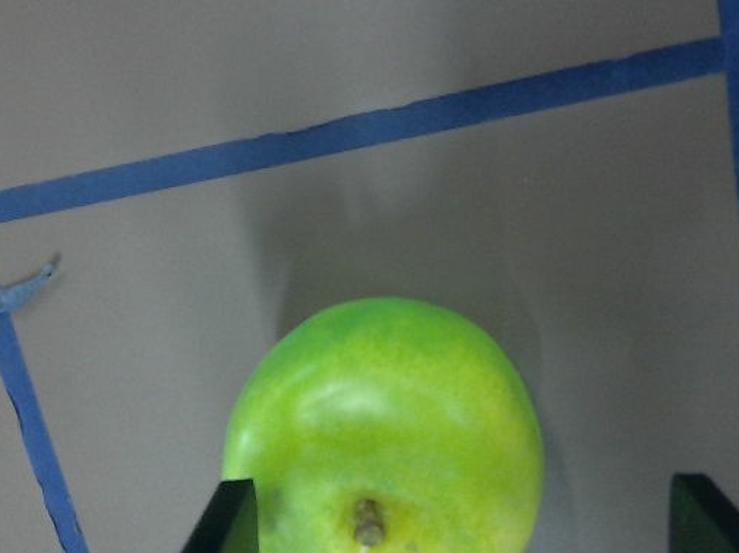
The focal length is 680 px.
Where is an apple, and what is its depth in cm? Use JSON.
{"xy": [384, 435], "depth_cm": 15.7}
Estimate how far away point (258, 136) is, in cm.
19.6
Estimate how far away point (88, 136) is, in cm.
20.0
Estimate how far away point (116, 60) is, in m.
0.195
